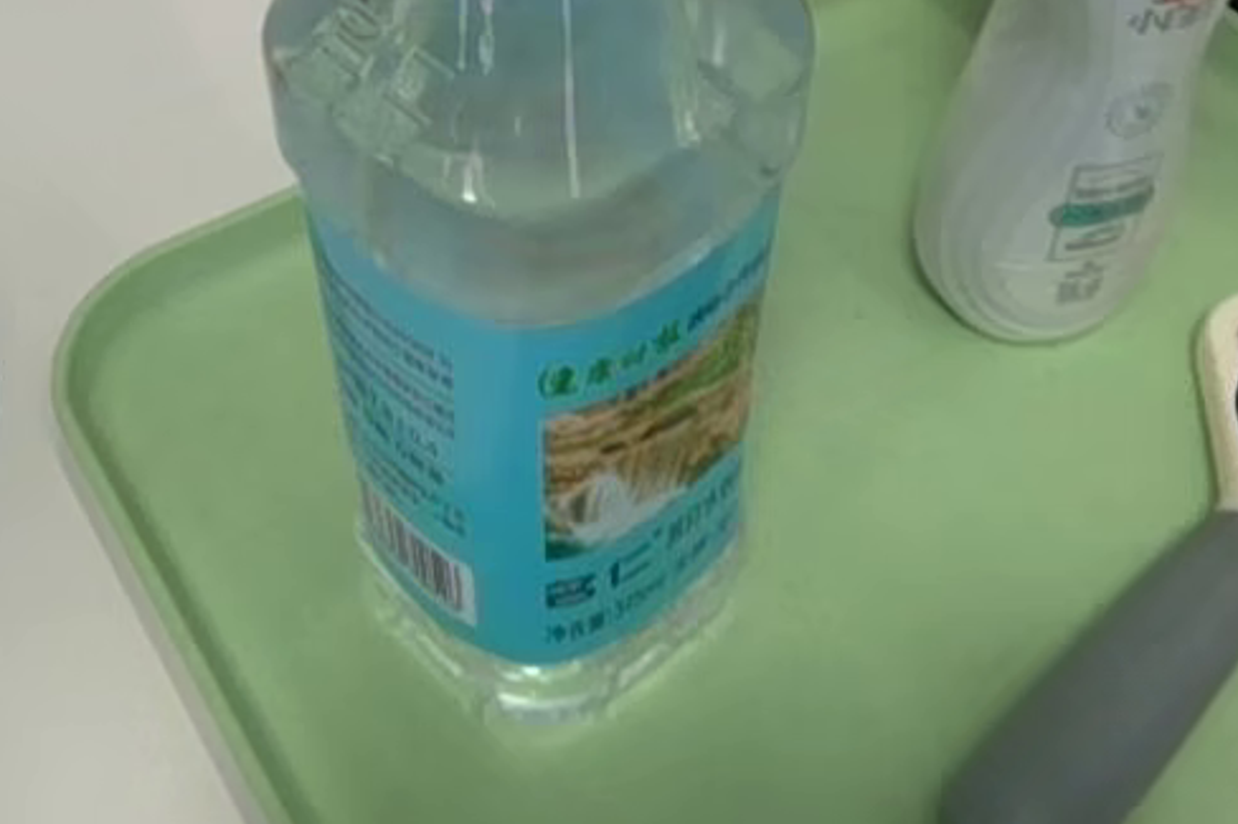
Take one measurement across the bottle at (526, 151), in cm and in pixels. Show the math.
Real size ≈ 6.3 cm
Opposite edges: (304, 197), (806, 94)
Apparent size = sqrt((806 - 304)^2 + (197 - 94)^2) = 512 px
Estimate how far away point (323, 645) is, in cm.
29.6
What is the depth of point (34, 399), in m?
0.339
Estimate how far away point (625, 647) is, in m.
0.274
